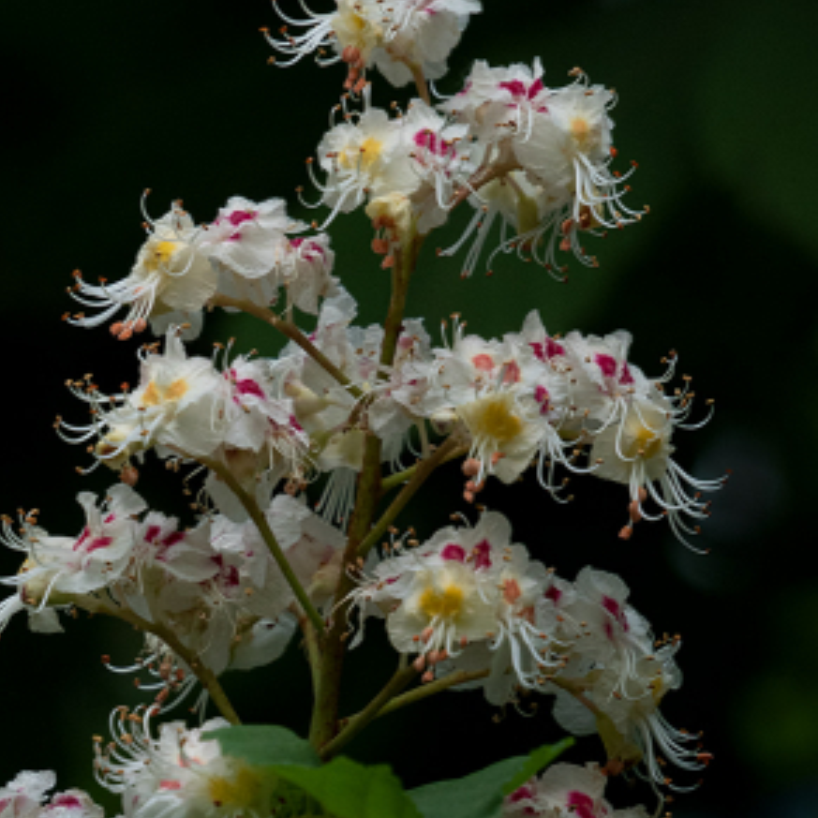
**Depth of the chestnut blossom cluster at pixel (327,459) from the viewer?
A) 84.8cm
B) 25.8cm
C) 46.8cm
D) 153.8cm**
C)

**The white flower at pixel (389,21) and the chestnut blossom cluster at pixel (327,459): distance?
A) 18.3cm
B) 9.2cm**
B)

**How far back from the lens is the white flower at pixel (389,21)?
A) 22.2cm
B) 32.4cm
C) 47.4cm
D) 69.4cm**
C)

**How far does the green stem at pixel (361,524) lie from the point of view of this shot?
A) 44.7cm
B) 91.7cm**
A)

